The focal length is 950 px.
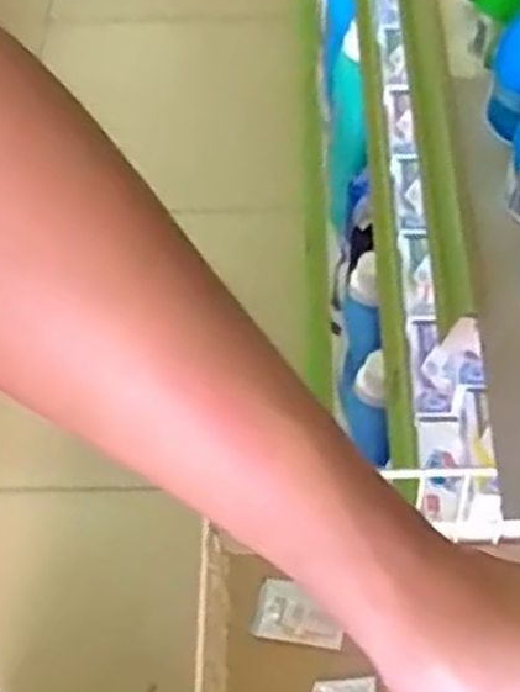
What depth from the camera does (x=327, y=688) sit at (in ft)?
2.158

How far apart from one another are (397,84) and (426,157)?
0.478 metres

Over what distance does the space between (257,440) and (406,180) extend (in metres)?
0.741

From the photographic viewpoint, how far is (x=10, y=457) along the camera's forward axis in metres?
1.586

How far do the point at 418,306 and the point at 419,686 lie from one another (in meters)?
0.632

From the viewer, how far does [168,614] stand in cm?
152.8

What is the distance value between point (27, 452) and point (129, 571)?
26.5 cm

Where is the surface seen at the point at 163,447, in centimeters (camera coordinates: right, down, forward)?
(-3.0, 3.2, 29.8)

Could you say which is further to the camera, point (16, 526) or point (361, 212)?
point (16, 526)

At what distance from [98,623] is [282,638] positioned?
94.7 cm

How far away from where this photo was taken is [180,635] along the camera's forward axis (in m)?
1.487

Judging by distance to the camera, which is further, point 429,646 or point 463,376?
point 463,376

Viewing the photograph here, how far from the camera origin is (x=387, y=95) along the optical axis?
1.096m

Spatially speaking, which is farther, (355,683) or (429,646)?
(355,683)

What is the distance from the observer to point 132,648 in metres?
1.506

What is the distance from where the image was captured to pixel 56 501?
167.7 cm

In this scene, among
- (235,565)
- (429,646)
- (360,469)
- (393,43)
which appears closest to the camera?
(429,646)

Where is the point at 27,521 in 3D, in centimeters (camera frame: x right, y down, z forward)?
(-41.2, 31.2, 166.8)

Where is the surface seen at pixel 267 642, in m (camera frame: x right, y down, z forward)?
(0.005, 0.224, 0.695)

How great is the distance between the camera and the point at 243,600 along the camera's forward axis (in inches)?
28.34

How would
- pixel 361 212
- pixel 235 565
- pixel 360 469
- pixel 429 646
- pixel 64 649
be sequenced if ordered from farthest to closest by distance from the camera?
pixel 64 649, pixel 361 212, pixel 235 565, pixel 360 469, pixel 429 646

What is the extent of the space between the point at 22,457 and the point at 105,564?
0.761ft

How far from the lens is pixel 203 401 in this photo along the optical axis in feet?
0.956
